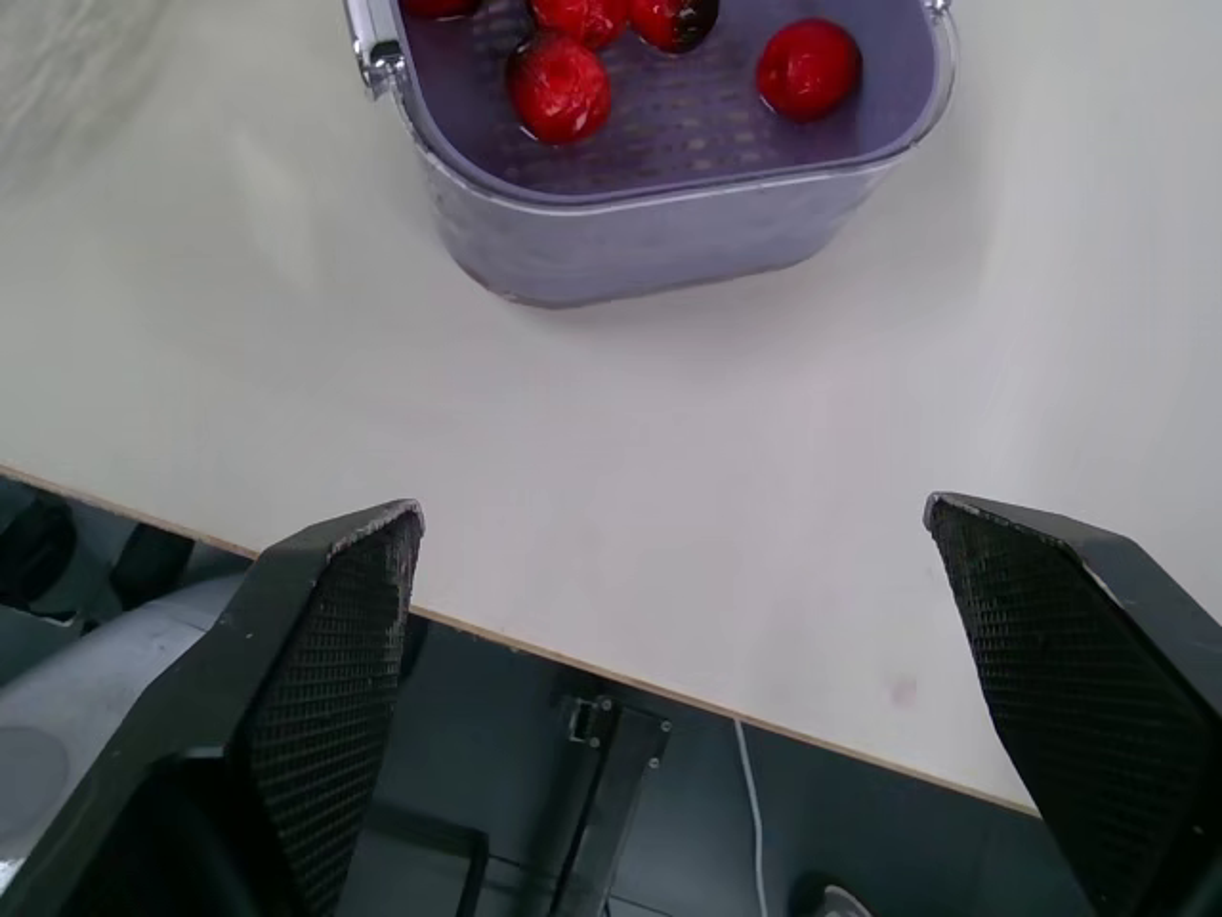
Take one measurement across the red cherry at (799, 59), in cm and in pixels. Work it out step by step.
True size: about 3.1 cm
Opposite edges: (775, 35), (841, 102)
Size in the image = sqrt((841 - 775)^2 + (102 - 35)^2) = 94 px
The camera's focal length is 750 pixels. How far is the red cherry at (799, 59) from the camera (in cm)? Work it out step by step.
Distance = focal length * true size / size in the image = 750 * 3.1 / 94 = 24.7 cm
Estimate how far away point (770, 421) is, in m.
0.245
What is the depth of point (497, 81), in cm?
24.2
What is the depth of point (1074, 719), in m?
0.071
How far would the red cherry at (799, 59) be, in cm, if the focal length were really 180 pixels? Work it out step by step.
Distance = focal length * true size / size in the image = 180 * 3.1 / 94 = 5.9 cm
